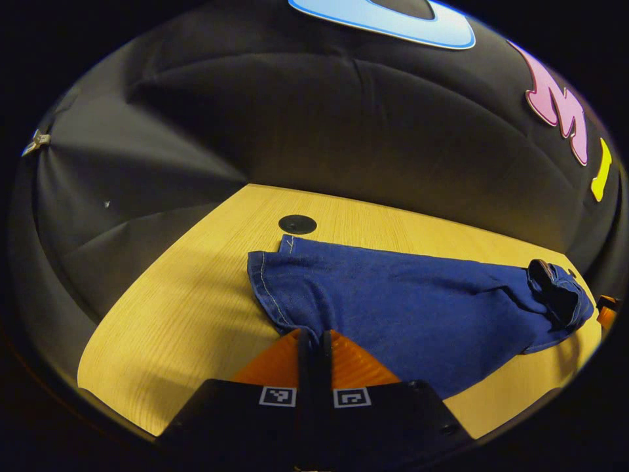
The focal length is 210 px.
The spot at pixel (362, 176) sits 0.31 m from the camera.
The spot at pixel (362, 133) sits 0.24 m from the camera.
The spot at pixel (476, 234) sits 0.32 m from the camera.
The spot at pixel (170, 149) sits 0.26 m from the camera.
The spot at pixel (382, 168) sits 0.28 m from the camera.
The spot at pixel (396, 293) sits 0.19 m from the camera.
